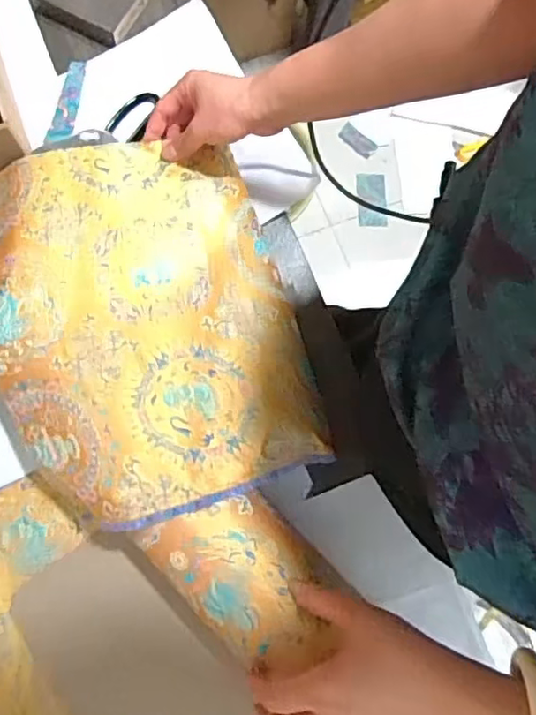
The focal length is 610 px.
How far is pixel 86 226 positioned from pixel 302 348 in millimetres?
226

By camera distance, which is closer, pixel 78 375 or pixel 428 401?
pixel 428 401

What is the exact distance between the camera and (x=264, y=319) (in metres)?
0.557

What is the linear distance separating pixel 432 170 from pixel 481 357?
3.775 ft

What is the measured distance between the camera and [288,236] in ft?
1.977

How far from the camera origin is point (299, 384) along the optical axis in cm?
56.1

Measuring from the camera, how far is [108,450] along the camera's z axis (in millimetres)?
487

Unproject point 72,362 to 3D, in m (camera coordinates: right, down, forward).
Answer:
(-0.163, 0.001, 0.498)

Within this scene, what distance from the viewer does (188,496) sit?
49.1 centimetres

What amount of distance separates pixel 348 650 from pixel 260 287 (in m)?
0.294

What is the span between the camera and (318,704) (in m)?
0.427

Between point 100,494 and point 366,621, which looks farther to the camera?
point 100,494

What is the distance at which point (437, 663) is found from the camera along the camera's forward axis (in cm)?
40.7

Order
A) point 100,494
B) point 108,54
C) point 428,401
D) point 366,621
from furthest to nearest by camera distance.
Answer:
point 108,54 → point 100,494 → point 366,621 → point 428,401

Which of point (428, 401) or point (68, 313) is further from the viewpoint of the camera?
point (68, 313)

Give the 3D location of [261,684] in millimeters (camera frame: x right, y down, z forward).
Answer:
(-7, 227, 462)

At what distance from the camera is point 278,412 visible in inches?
21.29

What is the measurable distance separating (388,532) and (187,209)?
0.342m

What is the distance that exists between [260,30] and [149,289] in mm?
1043

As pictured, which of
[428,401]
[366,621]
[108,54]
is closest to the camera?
[428,401]

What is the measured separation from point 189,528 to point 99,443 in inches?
3.79

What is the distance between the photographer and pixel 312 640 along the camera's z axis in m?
0.479

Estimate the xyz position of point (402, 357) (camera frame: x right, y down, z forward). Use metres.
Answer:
(0.078, -0.003, 0.373)
